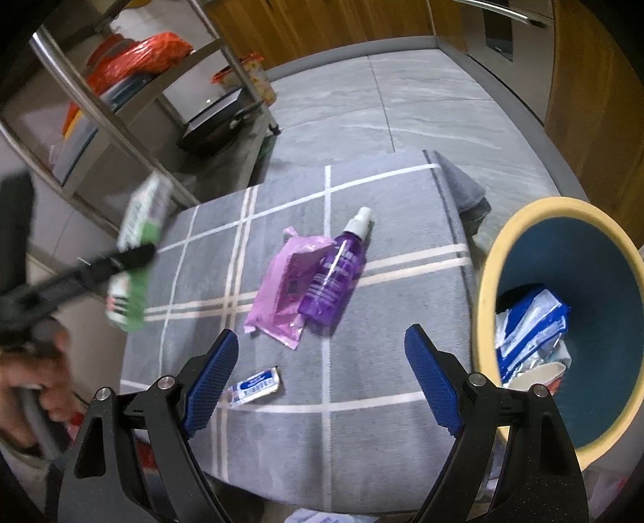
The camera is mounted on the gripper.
For the purple spray bottle near 320,304, the width is 3.3 cm.
The distance between the lens and the purple spray bottle near 320,304 is 21.3 cm.
The Euclidean distance from the pink pouch near 289,274 to the purple spray bottle near 320,304 measures 3.7 cm.
